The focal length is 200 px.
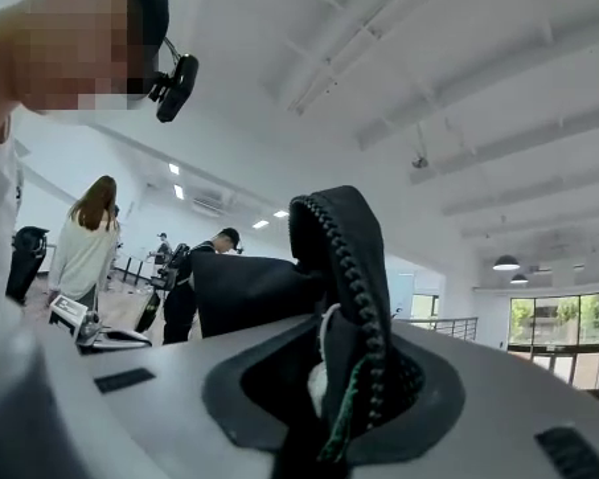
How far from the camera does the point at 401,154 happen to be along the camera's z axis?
275.5 cm

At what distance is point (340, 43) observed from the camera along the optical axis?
4.142ft

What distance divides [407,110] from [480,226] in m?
4.05

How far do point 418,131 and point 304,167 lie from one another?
1621 millimetres

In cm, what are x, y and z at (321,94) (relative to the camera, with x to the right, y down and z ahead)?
(19.0, -159.4, 187.5)

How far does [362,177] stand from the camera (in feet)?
9.64

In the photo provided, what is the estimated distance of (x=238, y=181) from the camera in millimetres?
2070

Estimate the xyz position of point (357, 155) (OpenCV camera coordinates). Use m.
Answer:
(0.882, -1.313, 2.858)

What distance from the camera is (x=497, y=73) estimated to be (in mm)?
946

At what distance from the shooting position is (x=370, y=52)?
1273mm

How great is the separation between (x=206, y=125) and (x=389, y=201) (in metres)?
2.98

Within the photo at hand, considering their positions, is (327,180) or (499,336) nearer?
(327,180)

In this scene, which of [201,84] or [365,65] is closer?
[365,65]

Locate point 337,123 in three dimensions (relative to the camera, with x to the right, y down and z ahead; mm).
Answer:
(495, -1634, 2510)

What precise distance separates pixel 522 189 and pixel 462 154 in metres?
1.74

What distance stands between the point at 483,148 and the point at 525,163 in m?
0.85

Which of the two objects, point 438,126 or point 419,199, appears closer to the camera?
point 438,126

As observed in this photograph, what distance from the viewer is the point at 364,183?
2952mm

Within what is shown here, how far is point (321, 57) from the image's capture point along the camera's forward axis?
4.794ft

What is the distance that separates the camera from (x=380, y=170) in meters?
3.13

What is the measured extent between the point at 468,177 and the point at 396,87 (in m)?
2.28
